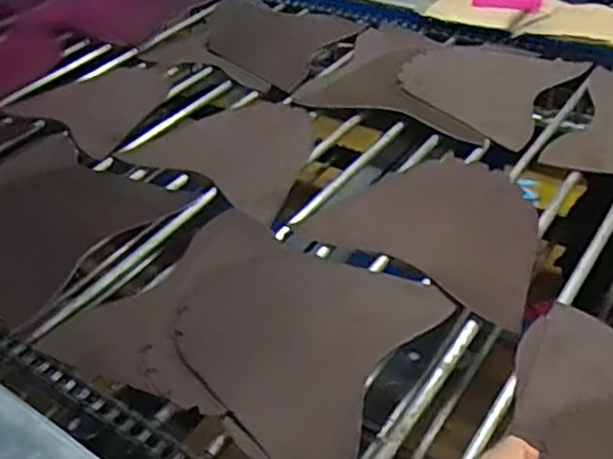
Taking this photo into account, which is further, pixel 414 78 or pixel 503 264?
pixel 414 78

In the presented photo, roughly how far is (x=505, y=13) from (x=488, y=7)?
31mm

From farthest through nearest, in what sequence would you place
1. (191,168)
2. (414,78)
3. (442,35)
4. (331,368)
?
(442,35) > (414,78) > (191,168) > (331,368)

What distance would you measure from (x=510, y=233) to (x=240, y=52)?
569mm

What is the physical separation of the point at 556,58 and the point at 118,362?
2.523 ft

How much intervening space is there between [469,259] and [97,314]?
1.240 feet

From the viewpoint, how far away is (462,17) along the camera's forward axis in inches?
42.81

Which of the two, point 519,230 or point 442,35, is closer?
point 519,230

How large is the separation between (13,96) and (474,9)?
74.7cm

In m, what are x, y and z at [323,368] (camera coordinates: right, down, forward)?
(0.015, 0.121, 0.585)

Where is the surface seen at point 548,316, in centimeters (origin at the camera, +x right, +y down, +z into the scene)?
(22.3, 8.0, 63.2)

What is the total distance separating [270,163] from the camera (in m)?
0.849

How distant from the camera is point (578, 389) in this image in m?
0.562

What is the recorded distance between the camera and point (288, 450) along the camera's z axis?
0.528m

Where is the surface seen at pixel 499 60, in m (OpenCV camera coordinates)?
(0.276, -0.241, 0.974)

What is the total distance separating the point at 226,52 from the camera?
109.3 centimetres

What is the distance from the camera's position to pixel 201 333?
24.51 inches

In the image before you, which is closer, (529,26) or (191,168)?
(191,168)

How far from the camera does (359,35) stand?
1114 millimetres

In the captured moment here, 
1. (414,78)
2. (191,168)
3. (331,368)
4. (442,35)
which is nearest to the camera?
(331,368)

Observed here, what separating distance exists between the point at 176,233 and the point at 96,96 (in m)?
0.412

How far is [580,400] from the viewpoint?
0.549 meters

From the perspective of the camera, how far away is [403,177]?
2.690ft
